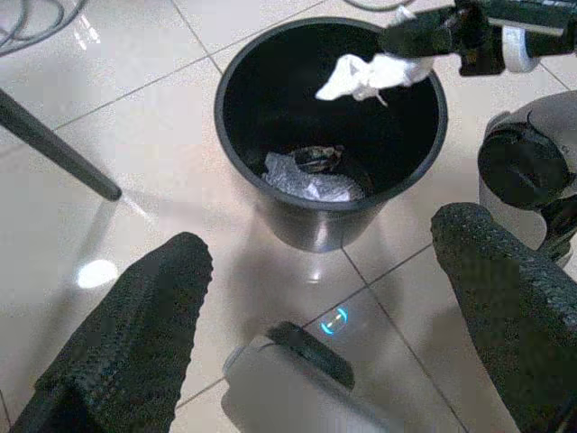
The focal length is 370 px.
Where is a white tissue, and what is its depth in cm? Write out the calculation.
Pixel: (359, 78)
Endpoints: (329, 78), (428, 75)
Span in the image = √((428 - 329)² + (78 - 75)²) = 99 px
True span ≈ 8.5 cm
Distance from the camera = focal length · true span / span in the image = 370 · 8.5 / 99 = 31.8 cm
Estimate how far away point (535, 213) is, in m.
0.34
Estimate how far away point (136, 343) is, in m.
0.06
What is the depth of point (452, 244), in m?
0.09
